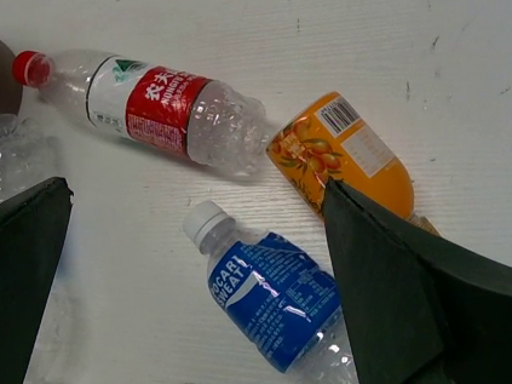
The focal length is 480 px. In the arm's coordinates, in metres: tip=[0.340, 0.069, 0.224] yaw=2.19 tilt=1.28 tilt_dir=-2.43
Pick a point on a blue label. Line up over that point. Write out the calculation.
Blue label: at (270, 287)
Spot straight below the gripper: (283, 255)
Gap right in the picture ≈ -0.008 m
Gap up in the picture ≈ -0.019 m
Picture right, in the arm's axes = (cos(yaw), sin(yaw)) = (cos(2.19), sin(2.19)) = (-0.580, 0.814)
Picture up, in the arm's axes = (-sin(yaw), cos(yaw)) = (-0.814, -0.580)
Move = gap right × picture right + gap up × picture up = -0.008 × (-0.580, 0.814) + (-0.019) × (-0.814, -0.580) = (0.020, 0.005) m
New position = tip + move = (0.340, 0.069) + (0.020, 0.005) = (0.360, 0.074) m
Length of the move = √(0.020² + 0.005²) = 0.021 m
Lined up before the move (within 0.02 m)? 0.021 ≥ 0.02, so no
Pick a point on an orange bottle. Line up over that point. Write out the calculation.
Orange bottle: at (327, 142)
Spot straight below the gripper: (283, 255)
Gap right in the picture ≈ 0.034 m
Gap up in the picture ≈ 0.061 m
Picture right, in the arm's axes = (cos(yaw), sin(yaw)) = (cos(2.19), sin(2.19)) = (-0.580, 0.814)
Picture up, in the arm's axes = (-sin(yaw), cos(yaw)) = (-0.814, -0.580)
Move = gap right × picture right + gap up × picture up = 0.034 × (-0.580, 0.814) + 0.061 × (-0.814, -0.580) = (-0.069, -0.008) m
New position = tip + move = (0.340, 0.069) + (-0.069, -0.008) = (0.271, 0.061) m
Length of the move = √((-0.069)² + (-0.008)²) = 0.069 m
Lined up before the move (within 0.02 m)? 0.069 ≥ 0.02, so no
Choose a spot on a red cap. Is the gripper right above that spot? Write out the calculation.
Red cap: at (30, 68)
Spot straight below the gripper: (283, 255)
Gap right in the picture ≈ -0.214 m
Gap up in the picture ≈ 0.167 m
Picture right, in the arm's axes = (cos(yaw), sin(yaw)) = (cos(2.19), sin(2.19)) = (-0.580, 0.814)
Picture up, in the arm's axes = (-sin(yaw), cos(yaw)) = (-0.814, -0.580)
Move = gap right × picture right + gap up × picture up = -0.214 × (-0.580, 0.814) + 0.167 × (-0.814, -0.580) = (-0.012, -0.271) m
New position = tip + move = (0.340, 0.069) + (-0.012, -0.271) = (0.328, -0.202) m
Length of the move = √((-0.012)² + (-0.271)²) = 0.271 m
Lined up (within 0.02 m)? 0.271 ≥ 0.02, so no
